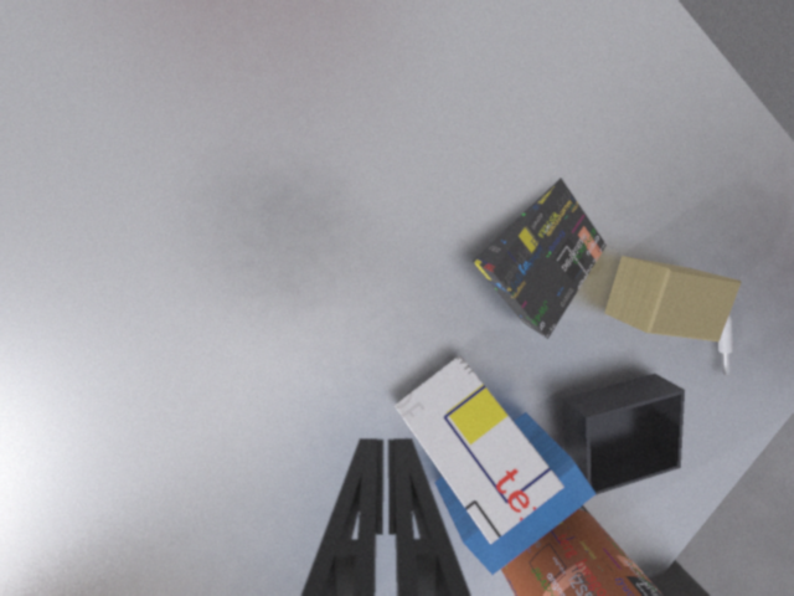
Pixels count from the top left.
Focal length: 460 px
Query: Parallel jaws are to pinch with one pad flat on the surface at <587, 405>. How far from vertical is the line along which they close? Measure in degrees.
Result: 90°.
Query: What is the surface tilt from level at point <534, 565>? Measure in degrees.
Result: 90°.
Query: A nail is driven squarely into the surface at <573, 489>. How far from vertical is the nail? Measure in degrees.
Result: 0°.
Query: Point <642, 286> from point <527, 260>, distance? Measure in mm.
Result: 68 mm.
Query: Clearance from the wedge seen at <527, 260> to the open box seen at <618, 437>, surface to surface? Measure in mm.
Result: 60 mm.
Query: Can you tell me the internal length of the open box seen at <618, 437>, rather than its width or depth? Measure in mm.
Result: 61 mm.
